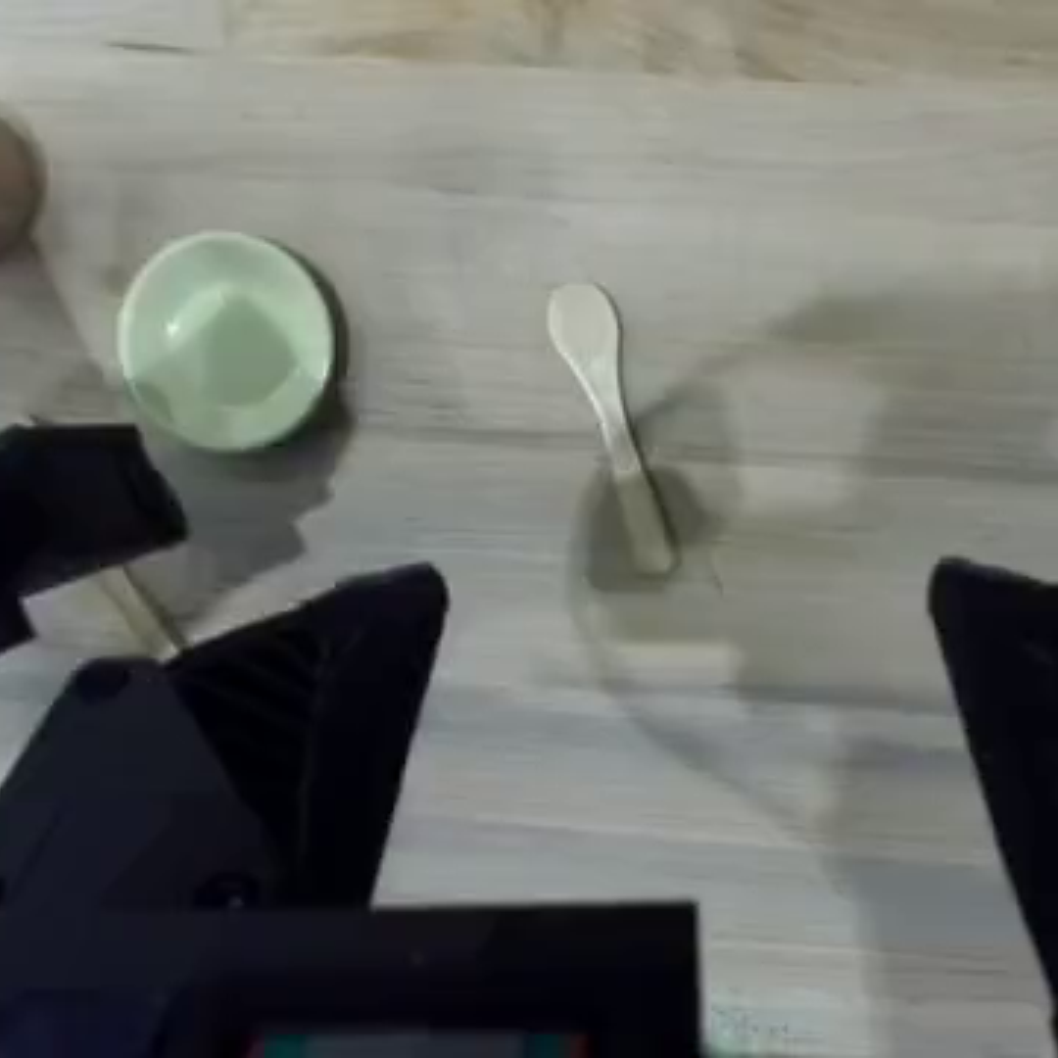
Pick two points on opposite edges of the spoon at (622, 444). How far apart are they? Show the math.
True size ≈ 11.0 cm
Endpoints: (570, 286), (665, 571)
Apparent size = √((665 - 570)² + (571 - 286)²) = 300 px
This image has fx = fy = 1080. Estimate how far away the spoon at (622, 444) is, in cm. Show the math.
Distance = focal length × true size / apparent size = 1080 × 11.0 / 300 = 39.6 cm
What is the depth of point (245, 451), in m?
0.396
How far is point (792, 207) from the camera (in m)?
0.386
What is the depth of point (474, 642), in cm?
41.0
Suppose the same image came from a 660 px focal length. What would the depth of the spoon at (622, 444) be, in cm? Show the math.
Distance = focal length × true size / apparent size = 660 × 11.0 / 300 = 24.2 cm
